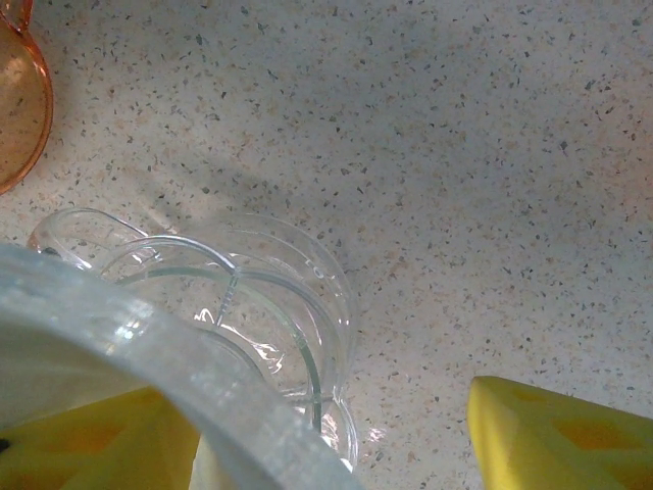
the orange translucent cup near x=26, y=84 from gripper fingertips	215mm
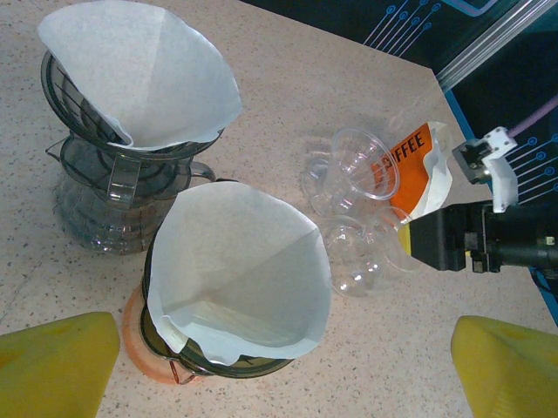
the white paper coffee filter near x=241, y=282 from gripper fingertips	146mm
